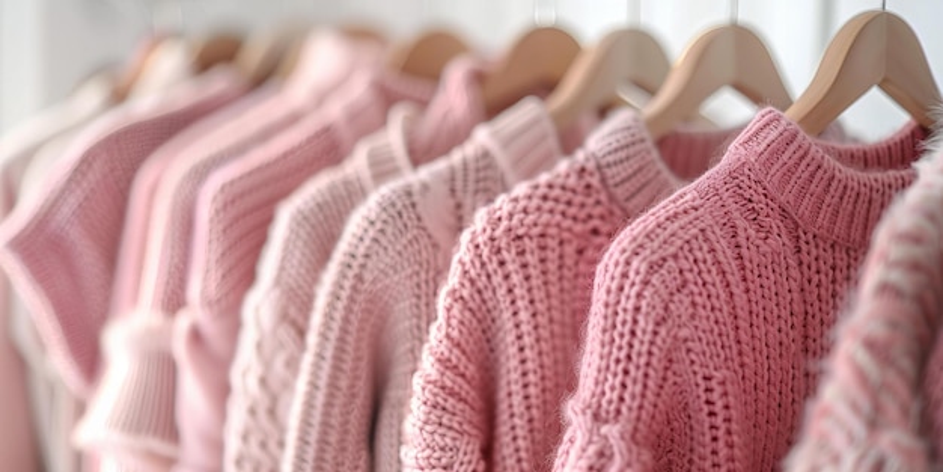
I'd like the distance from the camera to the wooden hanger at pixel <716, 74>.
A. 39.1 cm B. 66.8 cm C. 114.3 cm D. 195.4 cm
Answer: D
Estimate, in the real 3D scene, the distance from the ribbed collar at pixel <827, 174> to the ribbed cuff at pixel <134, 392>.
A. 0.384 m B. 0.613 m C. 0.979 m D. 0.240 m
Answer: C
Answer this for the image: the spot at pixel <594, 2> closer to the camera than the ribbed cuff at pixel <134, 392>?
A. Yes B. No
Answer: B
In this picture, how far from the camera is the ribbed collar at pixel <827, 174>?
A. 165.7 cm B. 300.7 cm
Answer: A
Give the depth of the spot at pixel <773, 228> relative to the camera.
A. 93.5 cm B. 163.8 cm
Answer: B
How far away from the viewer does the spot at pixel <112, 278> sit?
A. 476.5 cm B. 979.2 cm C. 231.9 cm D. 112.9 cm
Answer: C
